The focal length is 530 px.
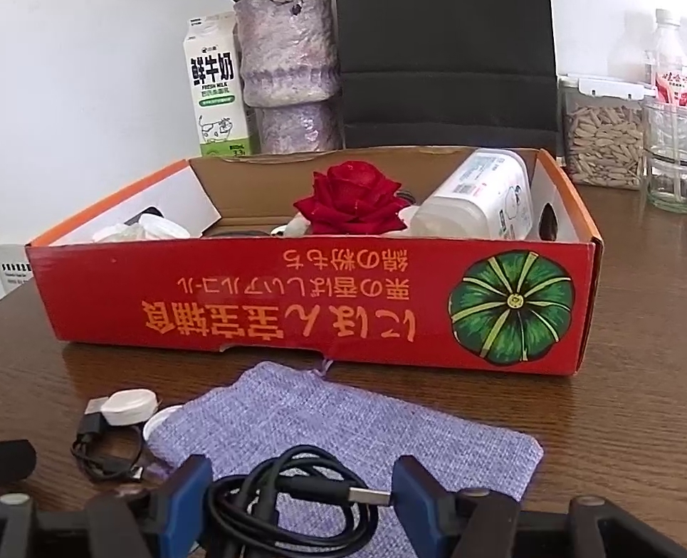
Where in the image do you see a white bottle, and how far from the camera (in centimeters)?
(480, 198), 29.6 centimeters

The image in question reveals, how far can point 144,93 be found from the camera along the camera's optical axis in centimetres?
83.5

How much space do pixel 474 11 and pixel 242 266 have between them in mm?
453

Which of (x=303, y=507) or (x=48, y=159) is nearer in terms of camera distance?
(x=303, y=507)

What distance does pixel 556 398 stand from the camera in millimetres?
241

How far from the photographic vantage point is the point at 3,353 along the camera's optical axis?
327 millimetres

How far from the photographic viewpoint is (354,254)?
245 millimetres

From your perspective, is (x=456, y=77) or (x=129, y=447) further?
(x=456, y=77)

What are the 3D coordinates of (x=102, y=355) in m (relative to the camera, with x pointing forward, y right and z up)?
(0.309, -0.152, -0.046)

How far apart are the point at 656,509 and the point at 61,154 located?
1.098m

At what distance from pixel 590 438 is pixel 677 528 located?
6.1 cm

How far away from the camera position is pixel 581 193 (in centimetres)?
55.1

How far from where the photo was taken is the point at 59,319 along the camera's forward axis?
1.034 feet

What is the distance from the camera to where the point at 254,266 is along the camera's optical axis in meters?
0.260

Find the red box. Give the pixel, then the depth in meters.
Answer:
(302,304), 0.265 meters

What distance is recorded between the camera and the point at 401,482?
11.6cm

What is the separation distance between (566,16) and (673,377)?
0.538 m

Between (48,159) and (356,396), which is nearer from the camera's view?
(356,396)

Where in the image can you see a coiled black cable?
(288,511)

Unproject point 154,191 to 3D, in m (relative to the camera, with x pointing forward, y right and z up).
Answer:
(0.434, -0.161, 0.079)

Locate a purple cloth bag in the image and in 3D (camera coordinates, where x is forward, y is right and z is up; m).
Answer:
(374, 425), at (0.230, 0.014, -0.065)
